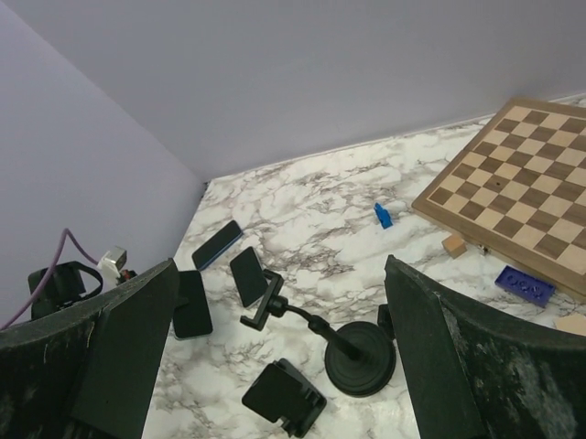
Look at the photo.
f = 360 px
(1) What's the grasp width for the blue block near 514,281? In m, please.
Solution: 0.032 metres wide.
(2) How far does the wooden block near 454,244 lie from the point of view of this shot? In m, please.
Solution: 0.552 metres or so.
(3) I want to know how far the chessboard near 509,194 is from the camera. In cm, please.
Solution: Approximately 55.1 centimetres.
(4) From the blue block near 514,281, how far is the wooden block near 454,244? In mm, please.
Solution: The distance is about 95 millimetres.
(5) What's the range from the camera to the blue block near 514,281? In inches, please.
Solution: Looks like 19.4 inches.
